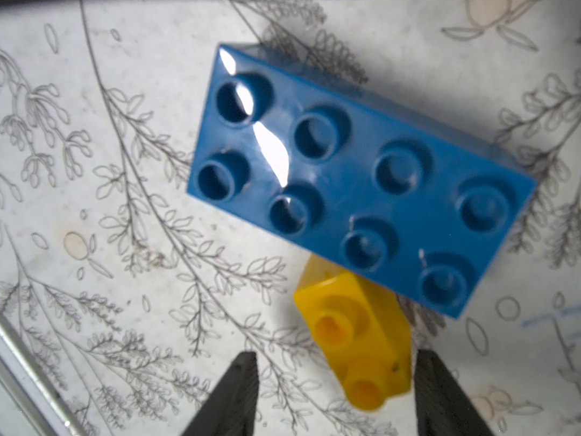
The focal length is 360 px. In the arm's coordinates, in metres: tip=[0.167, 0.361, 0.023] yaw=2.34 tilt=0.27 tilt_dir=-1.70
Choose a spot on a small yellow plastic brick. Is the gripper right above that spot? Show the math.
Small yellow plastic brick: pixel (352, 314)
Where the gripper would land: (337, 370)
Offset right in the image ~ 0.005 m
Offset up in the image ~ 0.024 m
Image right, in the arm's axes = (cos(yaw), sin(yaw)) = (cos(2.34), sin(2.34)) = (-0.696, 0.718)
Image up, in the arm's axes = (-sin(yaw), cos(yaw)) = (-0.718, -0.696)
Move = offset right * image right + offset up * image up = 0.005 * (-0.696, 0.718) + 0.024 * (-0.718, -0.696) = (-0.021, -0.013) m
Target = tip + move = (0.167, 0.361) + (-0.021, -0.013) = (0.146, 0.348) m
Length of the move = sqrt((-0.021)**2 + (-0.013)**2) = 0.025 m
Lined up (within 0.02 m)? 0.025 >= 0.02, so no
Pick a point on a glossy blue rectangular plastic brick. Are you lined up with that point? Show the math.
Glossy blue rectangular plastic brick: pixel (395, 195)
Where the gripper would land: (337, 370)
Offset right in the image ~ 0.013 m
Offset up in the image ~ 0.052 m
Image right, in the arm's axes = (cos(yaw), sin(yaw)) = (cos(2.34), sin(2.34)) = (-0.696, 0.718)
Image up, in the arm's axes = (-sin(yaw), cos(yaw)) = (-0.718, -0.696)
Move = offset right * image right + offset up * image up = 0.013 * (-0.696, 0.718) + 0.052 * (-0.718, -0.696) = (-0.046, -0.027) m
Target = tip + move = (0.167, 0.361) + (-0.046, -0.027) = (0.121, 0.334) m
Length of the move = sqrt((-0.046)**2 + (-0.027)**2) = 0.053 m
Lined up (within 0.02 m)? 0.053 >= 0.02, so no
